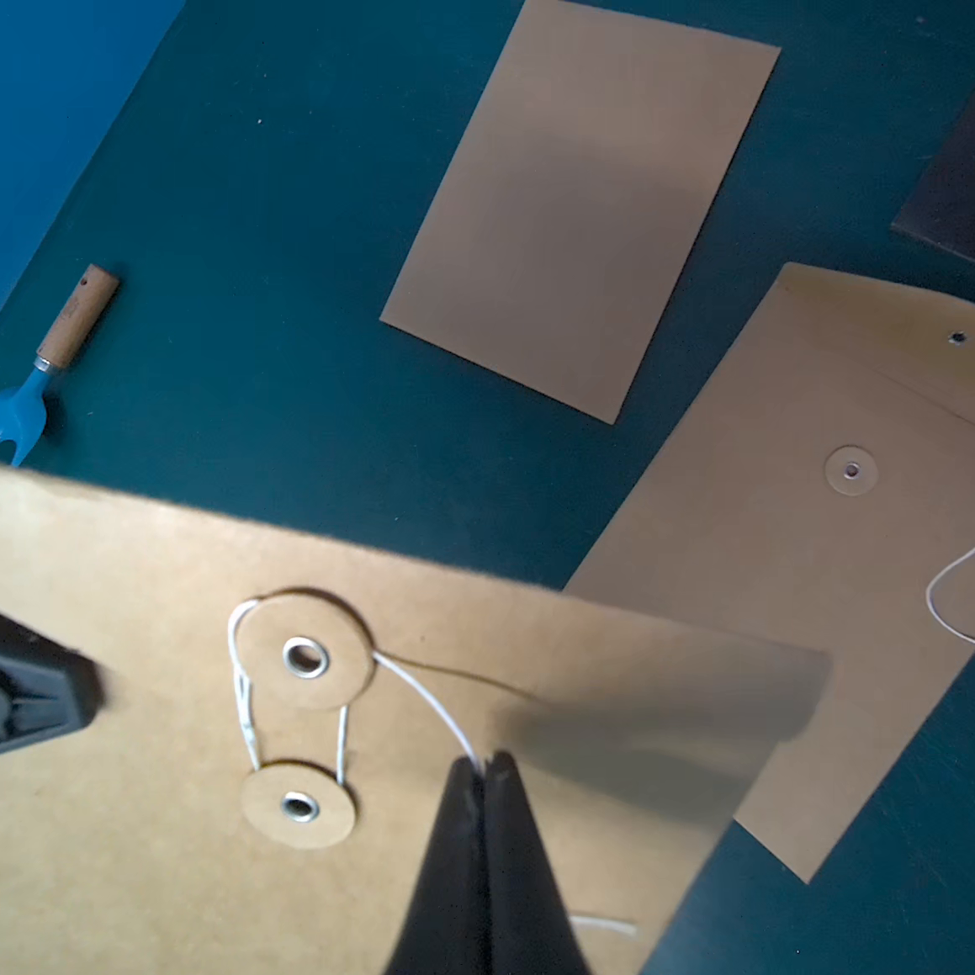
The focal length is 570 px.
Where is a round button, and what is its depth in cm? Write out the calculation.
Pixel: (299, 808)
Opposite edges: (241, 794), (355, 817)
Apparent size = sqrt((355 - 241)^2 + (817 - 794)^2) = 116 px
Actual size: about 2.5 cm
Distance from the camera = focal length * actual size / apparent size = 570 * 2.5 / 116 = 12.3 cm
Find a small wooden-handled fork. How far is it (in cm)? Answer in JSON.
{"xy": [13, 408], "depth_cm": 45.1}
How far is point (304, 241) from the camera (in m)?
0.42
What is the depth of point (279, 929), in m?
0.14
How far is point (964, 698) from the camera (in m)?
0.27
